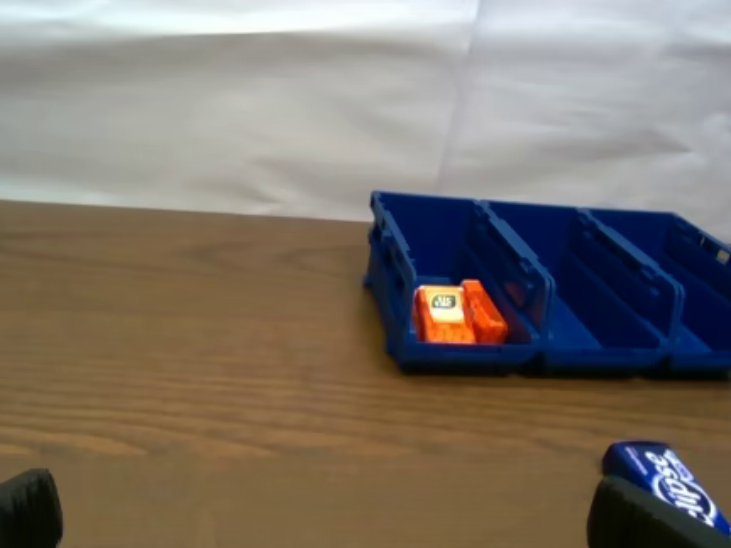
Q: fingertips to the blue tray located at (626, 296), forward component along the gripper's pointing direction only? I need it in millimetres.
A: 330 millimetres.
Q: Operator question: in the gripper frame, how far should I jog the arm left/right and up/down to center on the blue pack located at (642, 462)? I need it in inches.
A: 7.0 inches to the right, 5.7 inches down.
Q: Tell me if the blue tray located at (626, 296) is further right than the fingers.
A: Yes.
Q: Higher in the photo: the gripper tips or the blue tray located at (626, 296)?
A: The blue tray located at (626, 296).
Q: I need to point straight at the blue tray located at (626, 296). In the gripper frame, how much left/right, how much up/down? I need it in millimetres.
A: 225 millimetres to the right, 111 millimetres down.
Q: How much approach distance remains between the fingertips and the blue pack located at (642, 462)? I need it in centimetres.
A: 17.9 centimetres.
